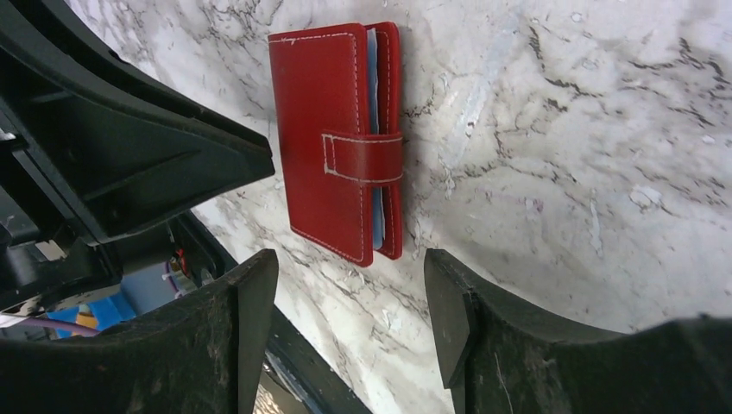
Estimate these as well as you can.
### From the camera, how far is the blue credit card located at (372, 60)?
5.7 in

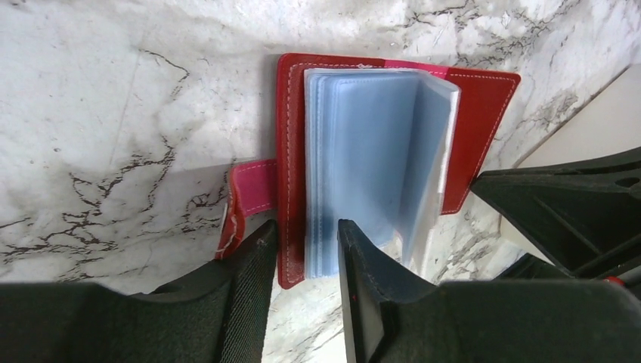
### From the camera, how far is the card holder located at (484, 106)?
7.5 in

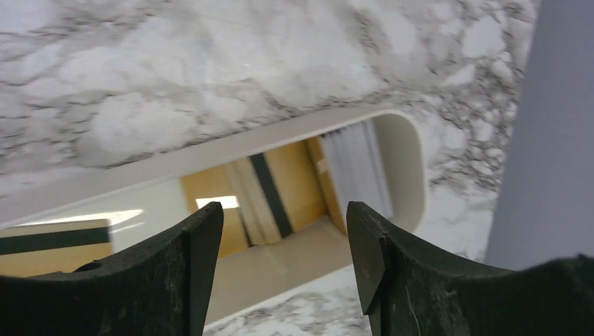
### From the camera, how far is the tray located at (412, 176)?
9.0 in

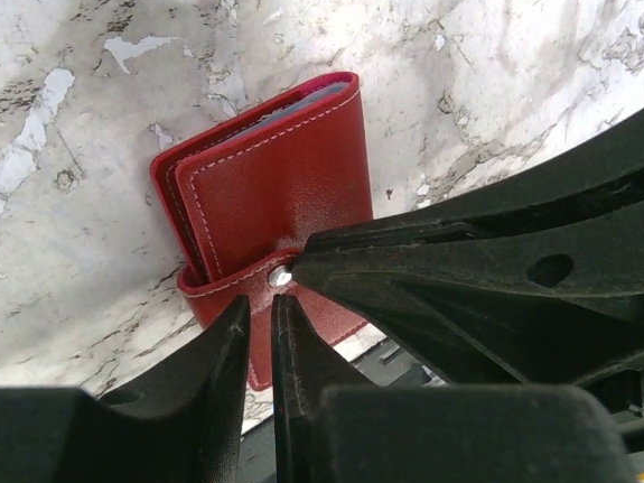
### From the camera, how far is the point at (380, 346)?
10.8 in

